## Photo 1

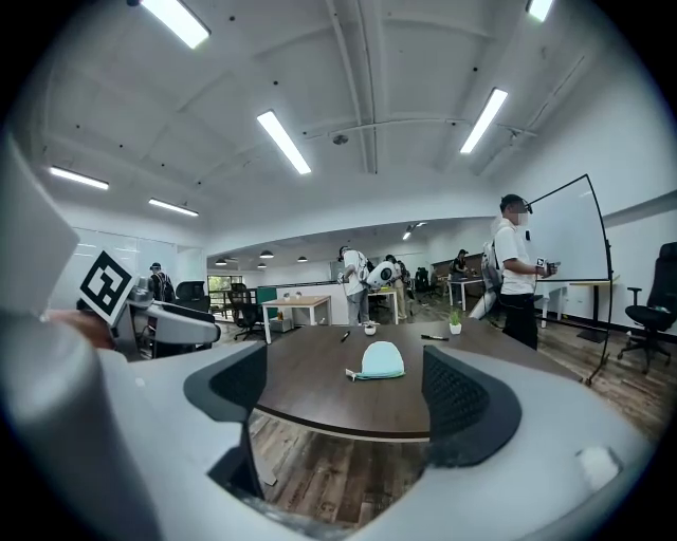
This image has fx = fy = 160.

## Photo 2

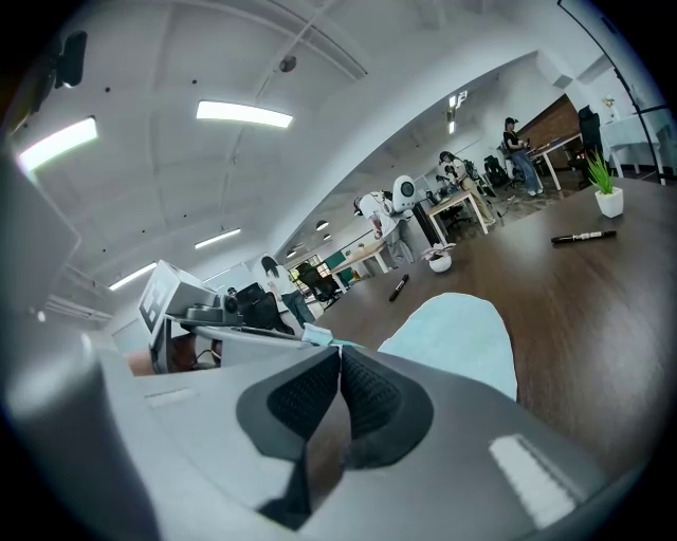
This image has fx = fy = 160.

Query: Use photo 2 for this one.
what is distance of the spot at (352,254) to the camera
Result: 2.57 m from the camera.
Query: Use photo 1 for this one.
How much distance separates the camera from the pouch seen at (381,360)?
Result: The depth is 0.53 m.
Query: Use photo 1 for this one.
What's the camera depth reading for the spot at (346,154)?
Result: The spot at (346,154) sits about 2.79 m away.
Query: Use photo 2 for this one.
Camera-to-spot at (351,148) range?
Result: It's roughly 2.41 m from the lens.
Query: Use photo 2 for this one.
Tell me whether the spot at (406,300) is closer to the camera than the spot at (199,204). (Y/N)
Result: Y
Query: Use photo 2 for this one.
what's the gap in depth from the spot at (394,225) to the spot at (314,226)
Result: 3.16 m more distance.
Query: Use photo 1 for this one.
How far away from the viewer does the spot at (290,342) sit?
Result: Around 0.83 m.
